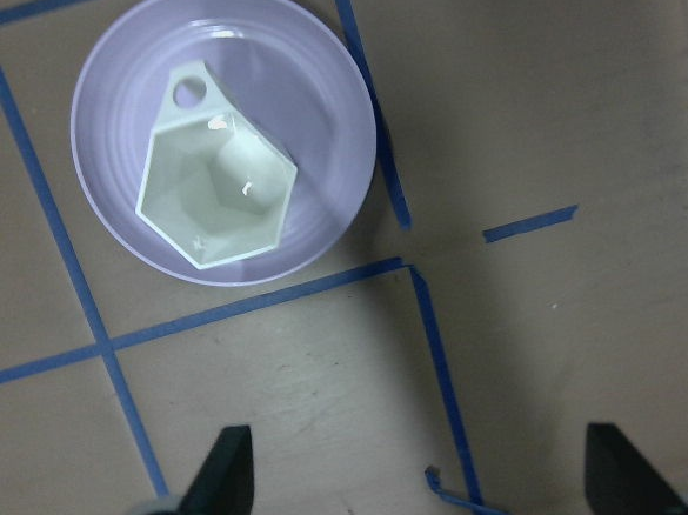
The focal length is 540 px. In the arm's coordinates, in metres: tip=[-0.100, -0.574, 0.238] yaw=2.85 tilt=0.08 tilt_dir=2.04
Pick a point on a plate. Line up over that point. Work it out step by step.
Plate: at (294, 80)
Where the gripper would land: (377, 257)
Error right in the image ≈ -0.057 m
Error up in the image ≈ 0.128 m
Image right, in the arm's axes = (cos(yaw), sin(yaw)) = (cos(2.85), sin(2.85)) = (-0.958, 0.287)
Image up, in the arm's axes = (-sin(yaw), cos(yaw)) = (-0.287, -0.958)
Move = error right · image right + error up · image up = -0.057 · (-0.958, 0.287) + 0.128 · (-0.287, -0.958) = (0.018, -0.139) m
Target = tip + move = (-0.100, -0.574) + (0.018, -0.139) = (-0.082, -0.713) m
Distance to move = √(0.018² + (-0.139)²) = 0.140 m
Lined up to begin with (within 0.02 m)? 0.140 ≥ 0.02, so no
